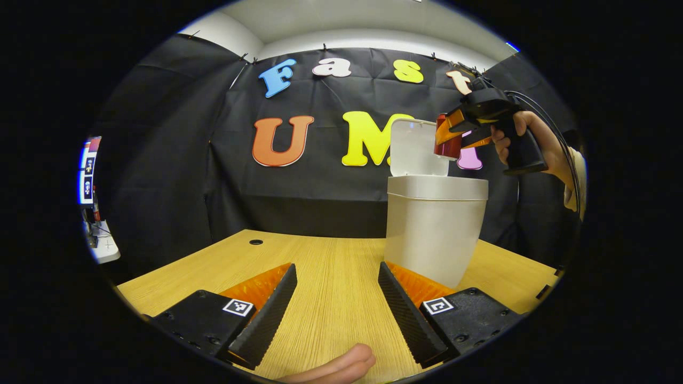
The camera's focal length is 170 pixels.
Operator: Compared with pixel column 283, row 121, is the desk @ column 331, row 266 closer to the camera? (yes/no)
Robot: yes
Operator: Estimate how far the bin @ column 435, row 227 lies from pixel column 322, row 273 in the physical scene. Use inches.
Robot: 11.5 inches
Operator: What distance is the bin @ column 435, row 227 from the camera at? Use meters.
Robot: 0.252 meters
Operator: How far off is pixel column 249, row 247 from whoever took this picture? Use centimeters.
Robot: 50.9 centimeters
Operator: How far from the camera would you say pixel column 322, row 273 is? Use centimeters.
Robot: 38.6 centimeters
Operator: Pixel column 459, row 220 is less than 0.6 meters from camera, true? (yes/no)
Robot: yes
